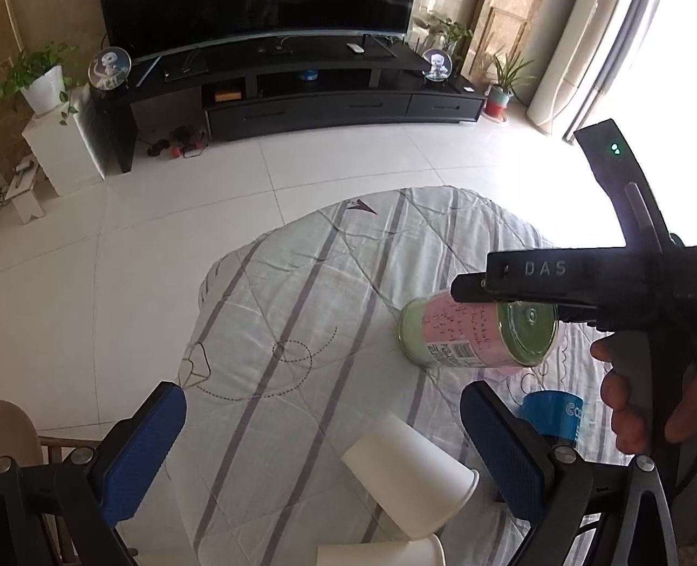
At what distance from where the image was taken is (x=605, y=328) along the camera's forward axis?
18.8 cm

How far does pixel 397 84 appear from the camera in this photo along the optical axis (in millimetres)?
1524

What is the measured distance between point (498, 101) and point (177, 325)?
2325mm

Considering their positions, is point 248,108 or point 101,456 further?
point 248,108

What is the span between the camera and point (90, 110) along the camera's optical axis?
1.047 metres

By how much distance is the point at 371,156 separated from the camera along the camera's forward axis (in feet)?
5.039

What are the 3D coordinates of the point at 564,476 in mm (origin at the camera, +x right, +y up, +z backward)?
(54, -46, -58)

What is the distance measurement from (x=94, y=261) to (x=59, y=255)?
226mm

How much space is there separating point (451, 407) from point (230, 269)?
0.840ft

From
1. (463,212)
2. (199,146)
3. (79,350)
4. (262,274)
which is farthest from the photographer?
(199,146)

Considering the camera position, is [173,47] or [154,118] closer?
[173,47]

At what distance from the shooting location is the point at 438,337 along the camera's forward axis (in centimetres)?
24.4

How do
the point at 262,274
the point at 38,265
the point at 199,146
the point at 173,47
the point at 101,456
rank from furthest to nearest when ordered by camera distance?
the point at 199,146, the point at 173,47, the point at 38,265, the point at 262,274, the point at 101,456

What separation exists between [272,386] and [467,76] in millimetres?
2346

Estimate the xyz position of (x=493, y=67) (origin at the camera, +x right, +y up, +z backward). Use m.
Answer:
(1.039, 1.489, -1.790)

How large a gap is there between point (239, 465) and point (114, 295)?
1.088 m

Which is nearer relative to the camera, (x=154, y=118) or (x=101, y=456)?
(x=101, y=456)

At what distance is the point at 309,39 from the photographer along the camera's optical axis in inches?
52.66

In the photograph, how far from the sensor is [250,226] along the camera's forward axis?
122.6 cm

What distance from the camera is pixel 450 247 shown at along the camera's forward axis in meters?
0.372

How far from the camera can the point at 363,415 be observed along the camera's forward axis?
268 mm

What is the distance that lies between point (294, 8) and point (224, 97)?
1.809ft

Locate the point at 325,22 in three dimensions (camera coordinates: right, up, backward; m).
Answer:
(-0.081, 1.264, -1.242)
